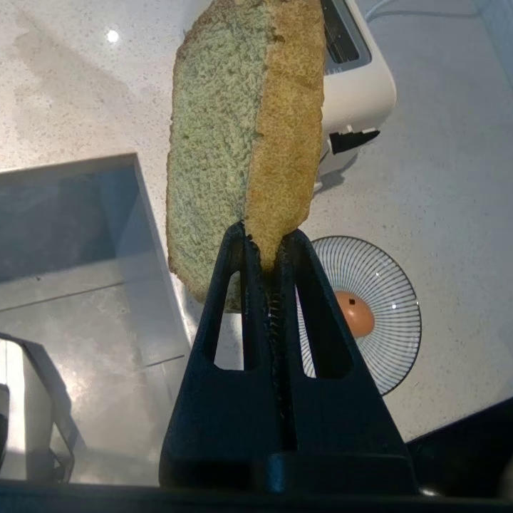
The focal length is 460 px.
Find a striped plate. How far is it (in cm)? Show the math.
Position in the image: (388, 314)
Opposite edges: (350, 237), (409, 370)
Span in the image = sqrt((409 - 350)^2 + (370 - 237)^2) = 145 px
True span: about 16.4 cm
Depth = focal length * true span / span in the image = 460 * 16.4 / 145 = 52.0 cm
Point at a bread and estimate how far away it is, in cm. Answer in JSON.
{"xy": [246, 135], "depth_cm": 12.9}
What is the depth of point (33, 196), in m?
1.338
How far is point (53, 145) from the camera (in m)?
0.498
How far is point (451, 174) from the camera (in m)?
0.630
